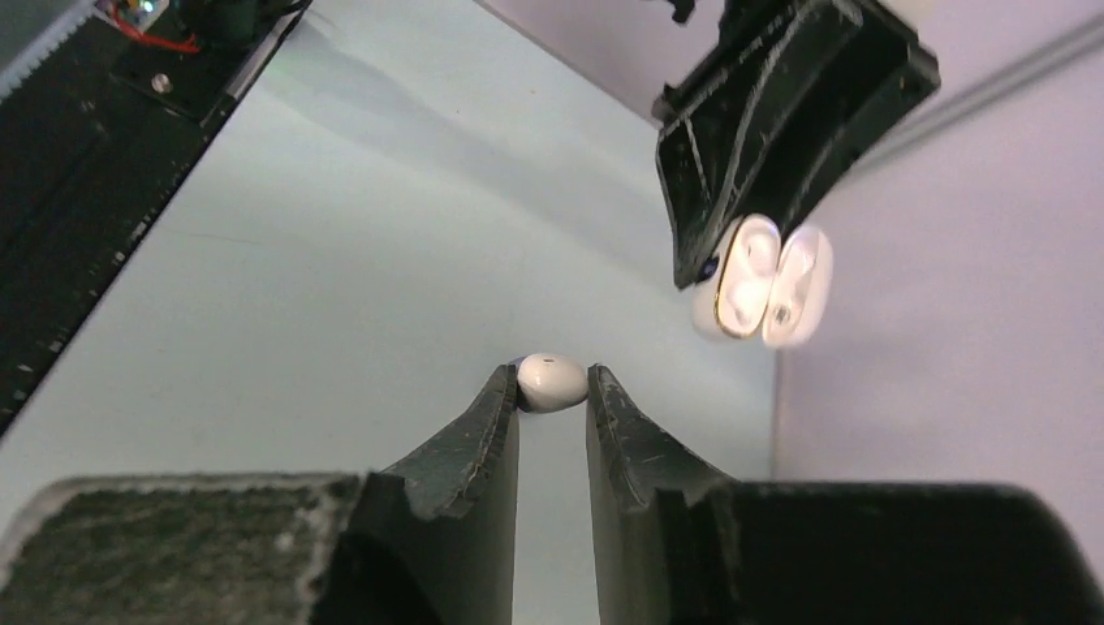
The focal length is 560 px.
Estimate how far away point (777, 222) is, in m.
0.243
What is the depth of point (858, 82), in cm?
23.1
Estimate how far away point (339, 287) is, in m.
0.497
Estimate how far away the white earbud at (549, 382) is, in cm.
13.6
